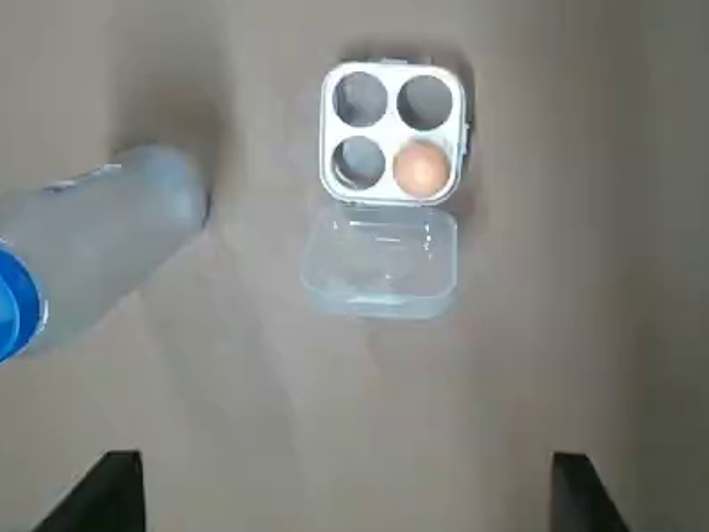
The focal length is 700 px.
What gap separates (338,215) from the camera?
557 mm

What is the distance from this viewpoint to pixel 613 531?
0.108 m

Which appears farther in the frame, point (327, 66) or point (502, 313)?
point (502, 313)

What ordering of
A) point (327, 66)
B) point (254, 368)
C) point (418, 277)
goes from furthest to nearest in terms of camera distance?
point (254, 368) → point (327, 66) → point (418, 277)

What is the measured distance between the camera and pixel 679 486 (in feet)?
1.943

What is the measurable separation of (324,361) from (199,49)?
10.76 inches

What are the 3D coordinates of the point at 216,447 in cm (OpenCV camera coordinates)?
(-12.2, 16.2, 63.2)

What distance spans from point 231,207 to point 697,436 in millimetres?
436

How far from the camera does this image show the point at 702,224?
52.6cm

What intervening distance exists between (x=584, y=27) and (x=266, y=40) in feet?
0.781

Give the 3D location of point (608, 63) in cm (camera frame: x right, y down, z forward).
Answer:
(18.9, -15.1, 50.0)

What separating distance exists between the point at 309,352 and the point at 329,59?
9.55 inches

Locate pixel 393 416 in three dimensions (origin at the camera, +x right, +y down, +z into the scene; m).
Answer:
(0.034, 0.130, 0.604)

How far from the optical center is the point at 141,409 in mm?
630

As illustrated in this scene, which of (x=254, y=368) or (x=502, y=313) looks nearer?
(x=502, y=313)

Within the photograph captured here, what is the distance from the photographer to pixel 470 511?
0.622 m

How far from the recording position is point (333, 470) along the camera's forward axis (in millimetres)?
626

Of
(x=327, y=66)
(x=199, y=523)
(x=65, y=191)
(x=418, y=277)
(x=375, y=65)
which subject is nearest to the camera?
(x=65, y=191)

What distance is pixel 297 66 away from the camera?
528mm

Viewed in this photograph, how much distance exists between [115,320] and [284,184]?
0.194m

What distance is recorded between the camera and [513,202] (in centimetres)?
53.9

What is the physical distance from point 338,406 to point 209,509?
0.163 meters
